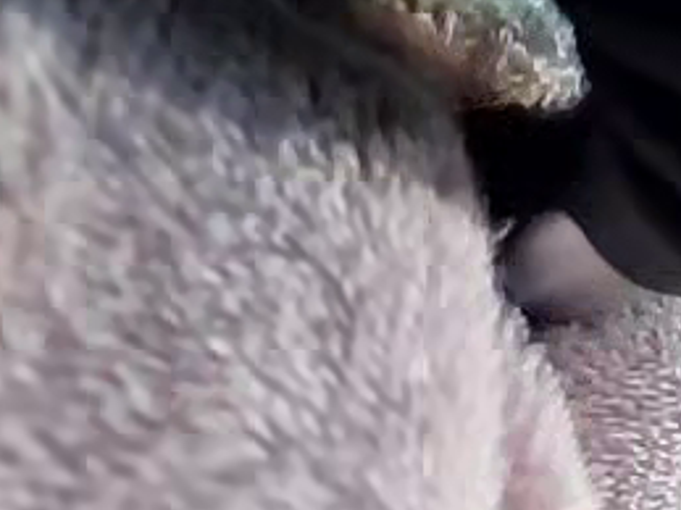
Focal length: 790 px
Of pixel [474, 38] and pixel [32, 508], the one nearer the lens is pixel [32, 508].
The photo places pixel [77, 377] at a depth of 6.9 cm.
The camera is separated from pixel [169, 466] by 6.8 cm.
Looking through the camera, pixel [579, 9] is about 6.2 cm away.
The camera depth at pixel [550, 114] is 8.2 cm.
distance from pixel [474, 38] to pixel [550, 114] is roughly 1.6 cm
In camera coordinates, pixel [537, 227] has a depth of 8.0 cm.
